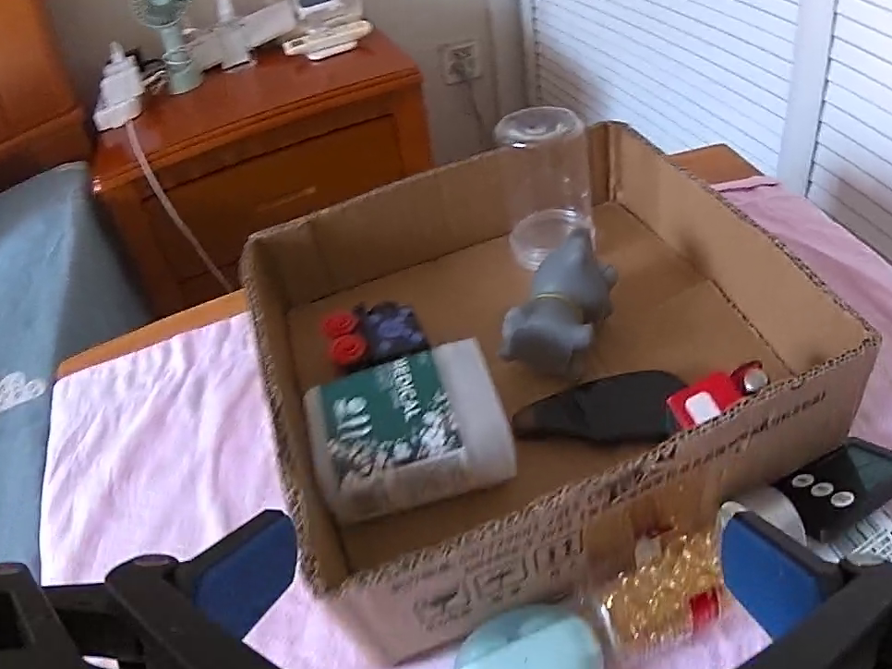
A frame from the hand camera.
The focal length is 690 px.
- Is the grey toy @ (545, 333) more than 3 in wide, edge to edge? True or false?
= False.
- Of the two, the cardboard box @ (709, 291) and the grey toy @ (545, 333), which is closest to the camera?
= grey toy
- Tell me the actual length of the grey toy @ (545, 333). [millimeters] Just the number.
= 71
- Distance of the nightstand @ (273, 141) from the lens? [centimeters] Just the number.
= 84.5
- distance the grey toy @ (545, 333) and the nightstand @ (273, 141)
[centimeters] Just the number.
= 67.4
